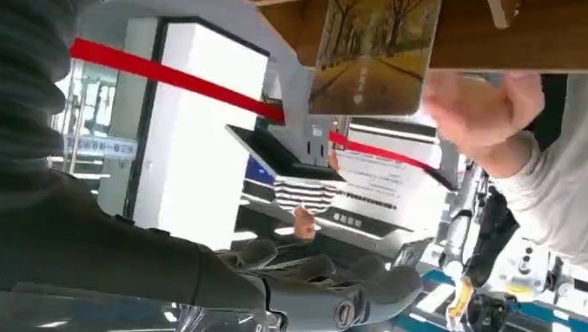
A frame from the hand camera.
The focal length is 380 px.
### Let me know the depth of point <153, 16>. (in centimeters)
Roughly 359.4 cm from the viewpoint.

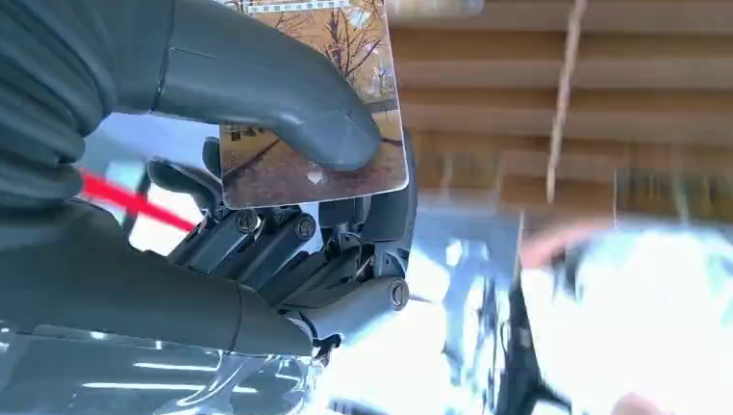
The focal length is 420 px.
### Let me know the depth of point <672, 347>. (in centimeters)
Roughly 85.4 cm from the viewpoint.

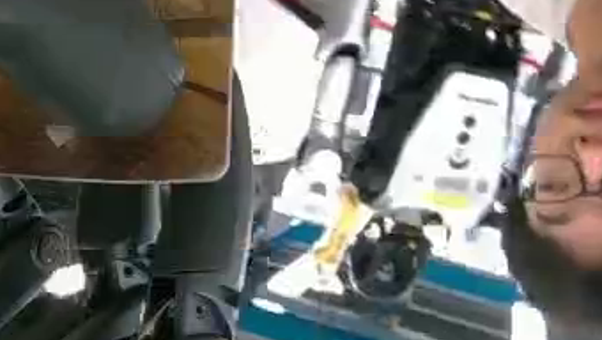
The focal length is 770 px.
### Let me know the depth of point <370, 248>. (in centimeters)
Roughly 209.1 cm from the viewpoint.

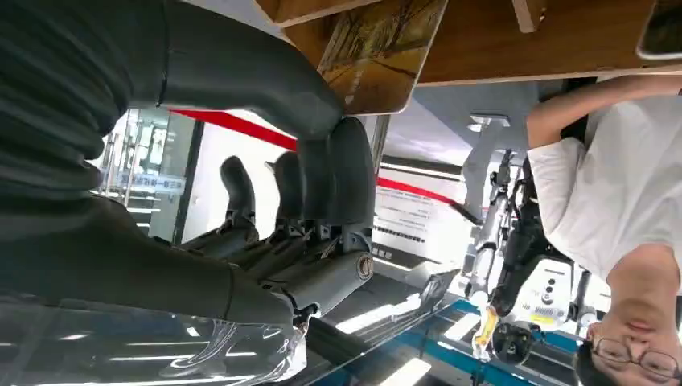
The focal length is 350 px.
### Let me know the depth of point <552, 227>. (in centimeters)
Roughly 85.2 cm from the viewpoint.

